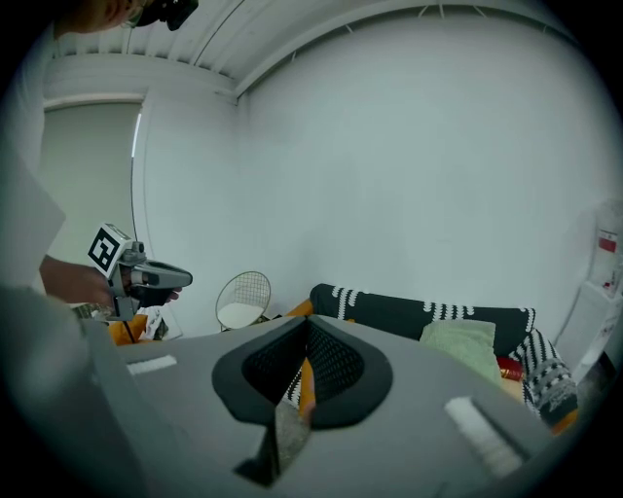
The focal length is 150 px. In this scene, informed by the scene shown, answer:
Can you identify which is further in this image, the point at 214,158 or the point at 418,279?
the point at 214,158

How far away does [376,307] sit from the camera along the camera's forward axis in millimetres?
936

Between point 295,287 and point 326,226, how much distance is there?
680mm

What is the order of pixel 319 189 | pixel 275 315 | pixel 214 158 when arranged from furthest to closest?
pixel 275 315 → pixel 214 158 → pixel 319 189

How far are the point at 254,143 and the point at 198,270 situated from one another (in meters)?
1.446

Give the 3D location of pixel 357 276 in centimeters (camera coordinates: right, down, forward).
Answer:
(35.2, 23.5, 104.2)

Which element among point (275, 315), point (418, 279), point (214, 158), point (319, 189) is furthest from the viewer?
point (275, 315)

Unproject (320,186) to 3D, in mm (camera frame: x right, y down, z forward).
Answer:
(81, -443, 1063)

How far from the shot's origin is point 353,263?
1040 millimetres

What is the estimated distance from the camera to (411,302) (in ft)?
2.733

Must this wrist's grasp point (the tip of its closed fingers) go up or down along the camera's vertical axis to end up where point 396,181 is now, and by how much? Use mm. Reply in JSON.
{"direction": "up", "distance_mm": 437}

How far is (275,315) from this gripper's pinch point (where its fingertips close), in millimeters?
1795

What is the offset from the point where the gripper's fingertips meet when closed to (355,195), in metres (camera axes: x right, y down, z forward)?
(0.315, -0.382, 0.831)

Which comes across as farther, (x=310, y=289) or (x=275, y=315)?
(x=275, y=315)

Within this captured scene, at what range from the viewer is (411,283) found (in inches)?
32.72

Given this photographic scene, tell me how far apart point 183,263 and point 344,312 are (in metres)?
1.505

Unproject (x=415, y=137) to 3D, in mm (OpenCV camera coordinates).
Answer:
(620, -634, 642)

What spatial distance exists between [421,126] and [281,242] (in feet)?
4.521

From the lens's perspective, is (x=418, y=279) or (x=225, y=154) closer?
(x=418, y=279)

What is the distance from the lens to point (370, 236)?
3.085 ft

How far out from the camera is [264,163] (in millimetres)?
1311

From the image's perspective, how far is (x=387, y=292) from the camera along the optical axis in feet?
3.060

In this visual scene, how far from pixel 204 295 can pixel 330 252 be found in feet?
4.433

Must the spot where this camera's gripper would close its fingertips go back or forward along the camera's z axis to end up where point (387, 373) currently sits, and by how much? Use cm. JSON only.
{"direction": "back", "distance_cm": 6.1}

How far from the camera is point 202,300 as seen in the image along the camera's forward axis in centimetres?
128.7

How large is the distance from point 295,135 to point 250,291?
5.091 ft

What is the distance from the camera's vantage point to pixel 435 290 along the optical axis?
74.2 cm
